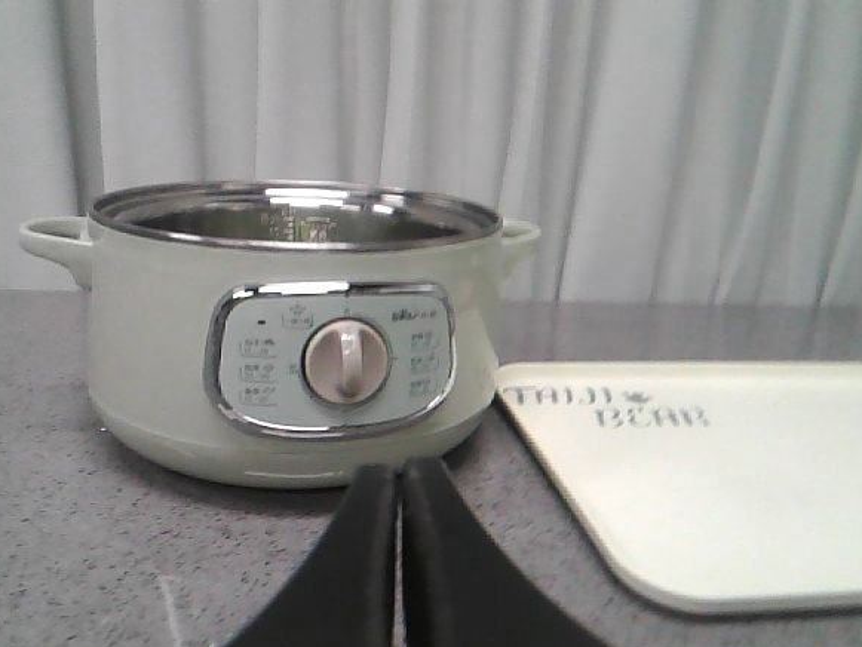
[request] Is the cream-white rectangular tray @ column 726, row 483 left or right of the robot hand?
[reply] right
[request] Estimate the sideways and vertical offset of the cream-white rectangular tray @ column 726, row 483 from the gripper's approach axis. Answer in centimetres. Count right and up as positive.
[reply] 19.0, -16.4
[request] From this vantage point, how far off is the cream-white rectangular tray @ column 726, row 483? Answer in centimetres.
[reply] 41.6
